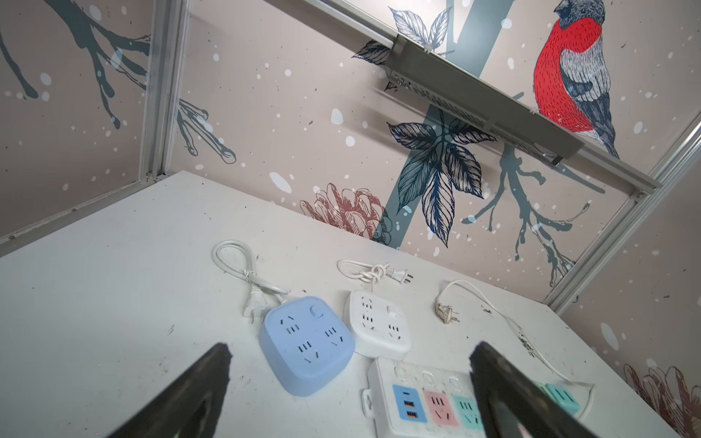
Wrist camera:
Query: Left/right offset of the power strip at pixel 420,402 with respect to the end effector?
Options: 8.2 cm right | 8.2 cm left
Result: 8.2 cm right
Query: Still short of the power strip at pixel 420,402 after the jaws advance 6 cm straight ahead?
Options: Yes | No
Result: Yes
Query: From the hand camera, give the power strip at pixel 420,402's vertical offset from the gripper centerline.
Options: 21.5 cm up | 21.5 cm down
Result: 21.5 cm down
